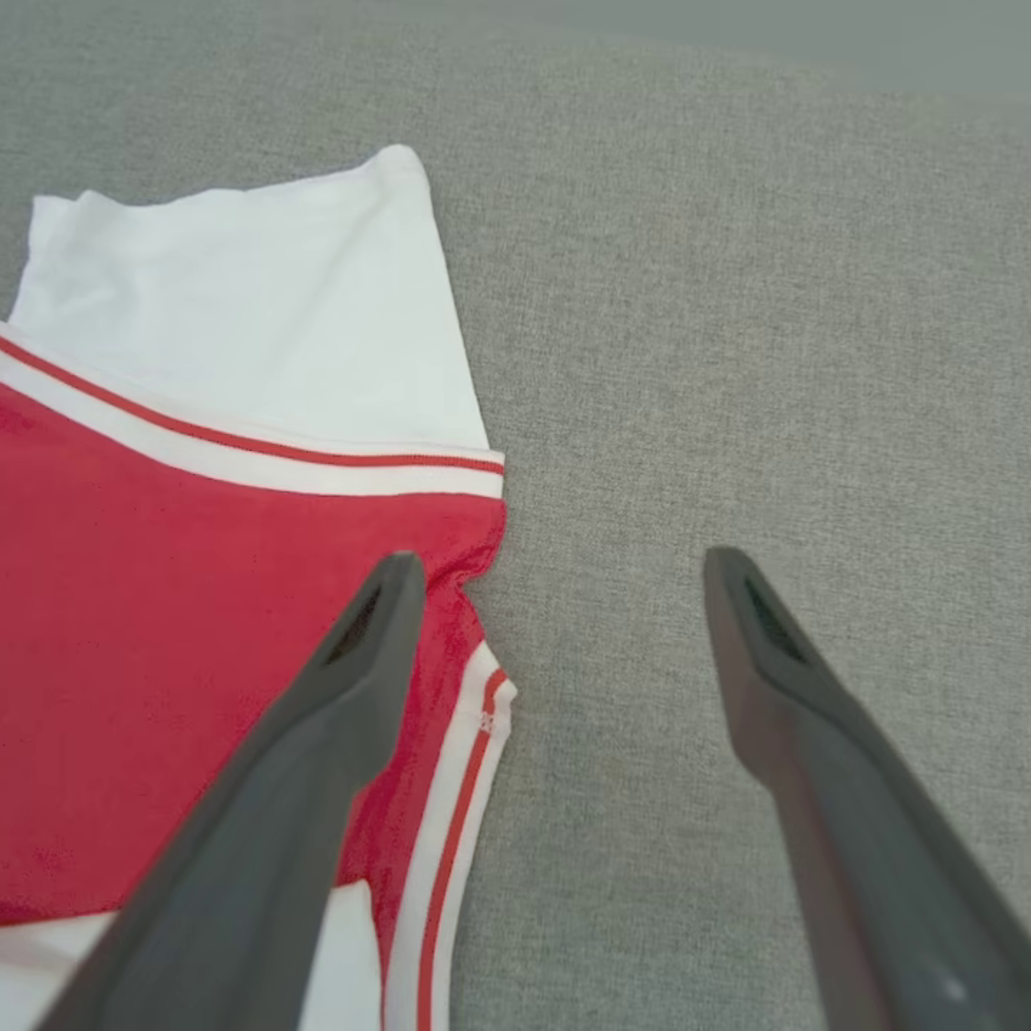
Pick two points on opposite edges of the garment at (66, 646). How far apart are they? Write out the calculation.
True size ≈ 21.7 cm
Edges: (66, 202), (66, 917)
Size in the image = 917 - 202 = 715 px
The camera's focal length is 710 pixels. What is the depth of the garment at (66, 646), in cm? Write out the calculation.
Depth = focal length × true size / size in the image = 710 × 21.7 / 715 = 21.5 cm
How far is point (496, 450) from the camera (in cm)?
21.8
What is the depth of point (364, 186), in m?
0.243
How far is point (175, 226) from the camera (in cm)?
23.4
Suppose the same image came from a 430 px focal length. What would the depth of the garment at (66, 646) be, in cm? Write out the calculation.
Depth = focal length × true size / size in the image = 430 × 21.7 / 715 = 13.1 cm
